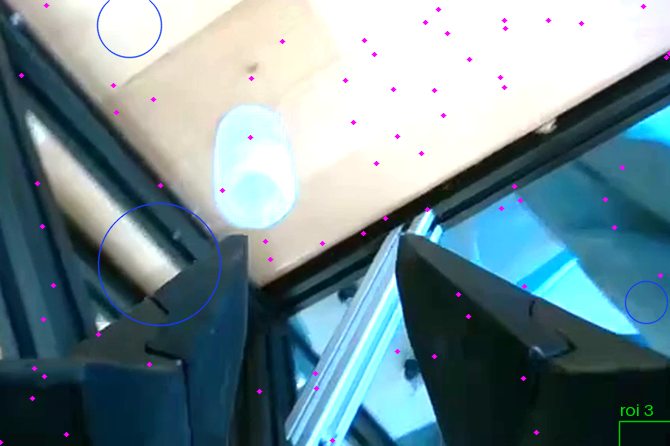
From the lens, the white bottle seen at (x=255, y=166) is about 0.20 meters away.
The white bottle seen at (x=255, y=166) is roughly 0.03 meters across.
